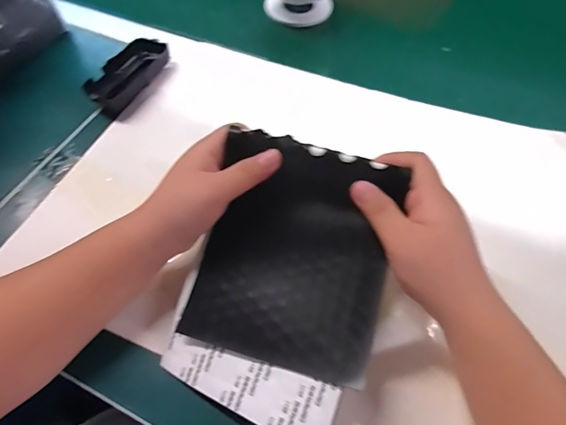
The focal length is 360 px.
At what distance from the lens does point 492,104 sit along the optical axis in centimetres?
73.4

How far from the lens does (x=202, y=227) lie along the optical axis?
0.264 meters

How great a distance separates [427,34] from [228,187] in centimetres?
60.5

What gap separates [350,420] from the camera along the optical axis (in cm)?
25.2

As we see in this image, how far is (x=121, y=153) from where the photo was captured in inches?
15.25

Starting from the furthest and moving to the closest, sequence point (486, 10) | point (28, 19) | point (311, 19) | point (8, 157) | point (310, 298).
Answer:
point (486, 10) → point (311, 19) → point (28, 19) → point (8, 157) → point (310, 298)

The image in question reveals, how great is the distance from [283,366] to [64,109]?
0.371m

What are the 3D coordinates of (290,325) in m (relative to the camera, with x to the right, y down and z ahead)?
(0.005, 0.079, 0.250)

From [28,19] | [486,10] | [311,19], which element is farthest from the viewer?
[486,10]

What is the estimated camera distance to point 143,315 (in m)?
0.290

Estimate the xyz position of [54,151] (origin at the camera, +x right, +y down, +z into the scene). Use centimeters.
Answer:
(-24.2, -6.4, 38.2)

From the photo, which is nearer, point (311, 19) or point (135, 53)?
point (135, 53)

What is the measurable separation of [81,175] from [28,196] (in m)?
0.052

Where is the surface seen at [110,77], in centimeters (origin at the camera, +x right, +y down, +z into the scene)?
(-20.0, -15.7, 41.8)

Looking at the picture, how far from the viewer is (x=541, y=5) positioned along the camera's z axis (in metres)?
0.637

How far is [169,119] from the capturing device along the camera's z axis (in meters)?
0.419

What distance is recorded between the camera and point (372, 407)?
0.837 ft

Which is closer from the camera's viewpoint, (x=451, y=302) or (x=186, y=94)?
(x=451, y=302)

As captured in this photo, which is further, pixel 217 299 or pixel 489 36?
pixel 489 36

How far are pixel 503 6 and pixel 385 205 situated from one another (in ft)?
2.081

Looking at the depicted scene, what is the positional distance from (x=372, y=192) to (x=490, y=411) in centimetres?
15.3

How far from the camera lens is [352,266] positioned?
257mm

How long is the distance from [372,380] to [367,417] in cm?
2.4
